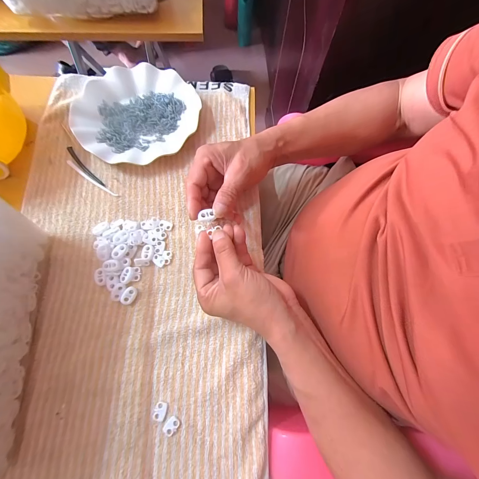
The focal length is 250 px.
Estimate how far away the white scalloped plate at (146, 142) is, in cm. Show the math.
Edges: (69, 108), (201, 108)
Real size ≈ 20.4 cm
Size in pixels = 201 - 69 = 132 px
Distance = focal length × real size / size in pixels = 250 × 20.4 / 132 = 38.6 cm
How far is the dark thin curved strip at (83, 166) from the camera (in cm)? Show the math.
Edges: (68, 146), (102, 186)
Real size ≈ 7.6 cm
Size in pixels = √((102 - 68)² + (186 - 146)²) = 52 px
Distance = focal length × real size / size in pixels = 250 × 7.6 / 52 = 36.5 cm
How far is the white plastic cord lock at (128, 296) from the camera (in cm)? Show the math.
Edges: (133, 286), (123, 304)
Real size ≈ 2.6 cm
Size in pixels = √((133 - 123)² + (304 - 286)²) = 21 px
Distance = focal length × real size / size in pixels = 250 × 2.6 / 21 = 31.0 cm
